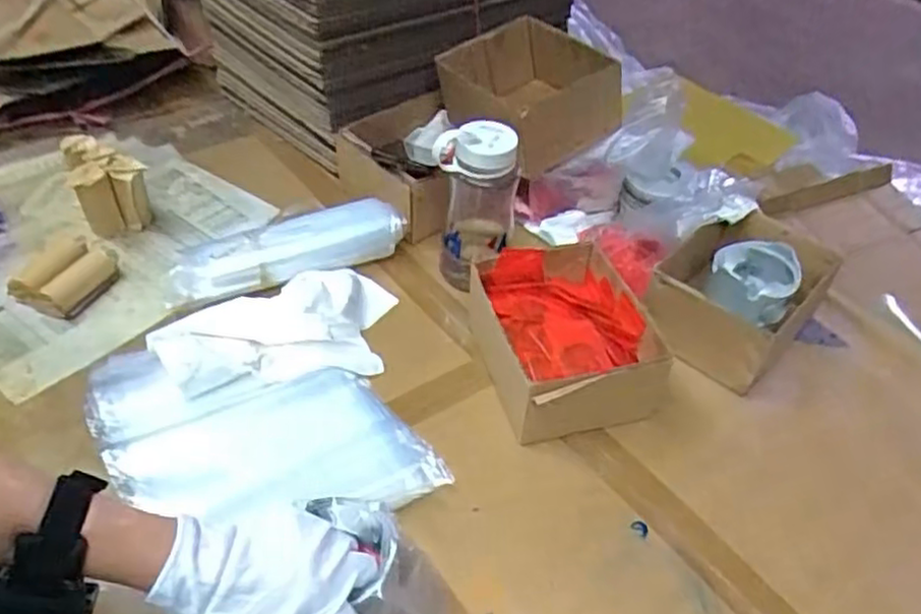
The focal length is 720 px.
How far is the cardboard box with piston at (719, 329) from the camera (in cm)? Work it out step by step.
Endpoints: (781, 222), (691, 367)
Physical size ≈ 19.2 cm
Size in the image = √((781 − 691)² + (367 − 222)²) = 171 px
Distance from the camera = focal length × physical size / size in the image = 720 × 19.2 / 171 = 80.8 cm
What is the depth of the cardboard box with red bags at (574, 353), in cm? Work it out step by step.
Endpoints: (529, 248), (607, 427)
Physical size ≈ 20.3 cm
Size in the image = √((607 − 529)² + (427 − 248)²) = 195 px
Distance from the camera = focal length × physical size / size in the image = 720 × 20.3 / 195 = 75.0 cm
